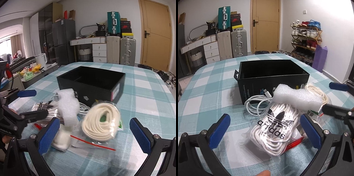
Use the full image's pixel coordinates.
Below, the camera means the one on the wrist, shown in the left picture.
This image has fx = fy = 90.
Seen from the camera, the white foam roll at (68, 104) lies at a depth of 15 cm.
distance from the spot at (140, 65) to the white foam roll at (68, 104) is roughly 135 cm
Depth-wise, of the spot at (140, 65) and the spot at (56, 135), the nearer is the spot at (56, 135).
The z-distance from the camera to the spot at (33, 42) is 260 cm.
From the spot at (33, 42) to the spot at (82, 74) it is 371 cm.
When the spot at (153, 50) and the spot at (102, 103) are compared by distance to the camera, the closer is the spot at (102, 103).
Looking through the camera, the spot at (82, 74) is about 32 cm away.
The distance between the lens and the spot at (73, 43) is 206 cm.
